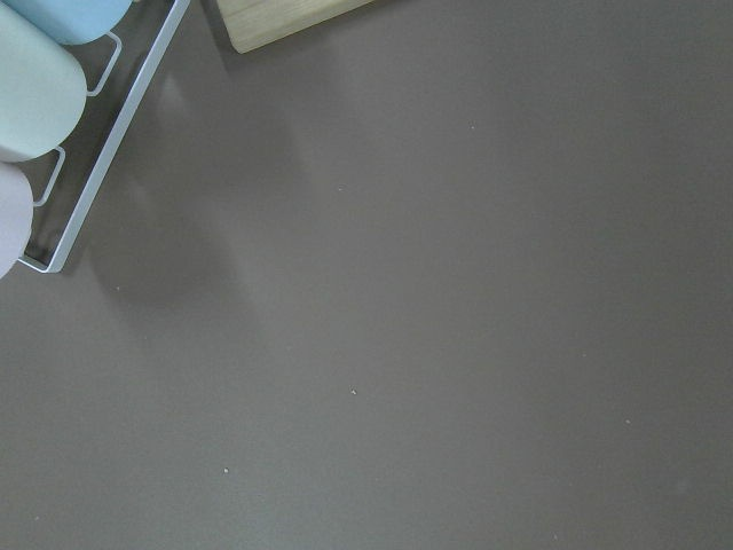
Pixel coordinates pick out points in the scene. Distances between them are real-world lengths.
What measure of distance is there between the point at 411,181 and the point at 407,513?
9.22 inches

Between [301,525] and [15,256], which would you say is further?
[301,525]

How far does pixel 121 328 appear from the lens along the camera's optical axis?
0.389 m

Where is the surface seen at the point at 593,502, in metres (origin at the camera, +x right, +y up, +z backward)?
(0.157, -0.155, -0.368)

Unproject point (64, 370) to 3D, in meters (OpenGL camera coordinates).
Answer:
(-0.224, -0.068, -0.393)

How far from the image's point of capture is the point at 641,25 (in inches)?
13.96

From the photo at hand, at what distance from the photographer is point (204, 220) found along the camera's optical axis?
0.382 m

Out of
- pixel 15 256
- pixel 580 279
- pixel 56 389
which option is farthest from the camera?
pixel 56 389

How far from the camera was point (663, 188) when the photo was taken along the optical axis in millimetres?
357

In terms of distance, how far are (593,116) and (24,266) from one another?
0.420 m

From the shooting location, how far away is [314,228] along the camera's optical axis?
0.376 meters

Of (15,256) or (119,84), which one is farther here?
(119,84)

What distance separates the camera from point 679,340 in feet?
1.181

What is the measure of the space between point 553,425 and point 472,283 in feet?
0.371

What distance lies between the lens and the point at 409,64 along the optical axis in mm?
367

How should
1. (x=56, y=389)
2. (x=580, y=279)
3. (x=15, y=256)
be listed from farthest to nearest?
(x=56, y=389) > (x=580, y=279) > (x=15, y=256)

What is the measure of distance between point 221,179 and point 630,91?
0.287 meters

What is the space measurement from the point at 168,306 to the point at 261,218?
93mm

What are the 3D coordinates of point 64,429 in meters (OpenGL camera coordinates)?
(-0.225, -0.112, -0.395)

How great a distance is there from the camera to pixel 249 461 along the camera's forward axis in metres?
0.385

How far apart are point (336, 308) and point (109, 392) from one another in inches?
7.06

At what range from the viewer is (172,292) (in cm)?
38.5
